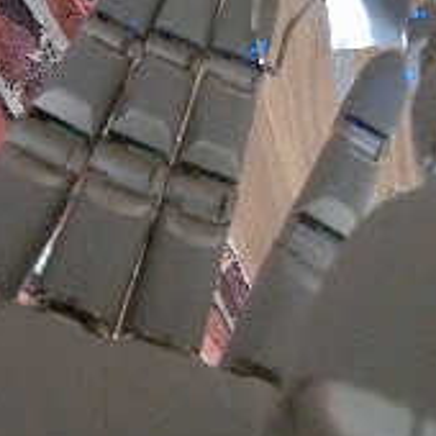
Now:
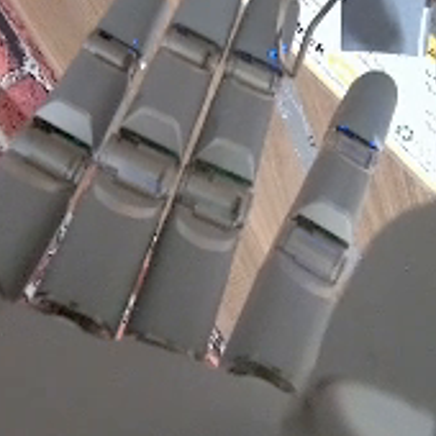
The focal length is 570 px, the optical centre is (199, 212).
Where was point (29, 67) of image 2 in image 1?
out of view
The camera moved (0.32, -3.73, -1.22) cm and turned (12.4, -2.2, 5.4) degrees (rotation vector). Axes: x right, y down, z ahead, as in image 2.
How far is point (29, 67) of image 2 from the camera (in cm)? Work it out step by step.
Same point in image 1: out of view, so can't triangulate
Depth ≈ 50.7 cm
